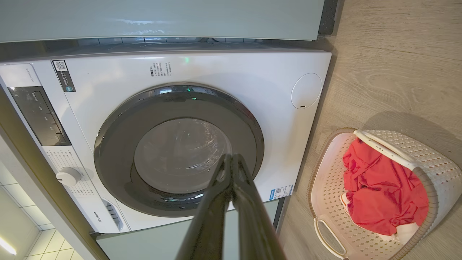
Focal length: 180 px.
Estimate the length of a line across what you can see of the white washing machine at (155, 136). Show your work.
True size ≈ 80.4 cm
Edges: (36, 143), (310, 129)
Apparent size = √((310 − 36)² + (143 − 129)²) = 274 px
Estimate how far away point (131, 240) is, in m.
0.676
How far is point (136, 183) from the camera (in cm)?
53.7
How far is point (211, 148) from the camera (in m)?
0.590
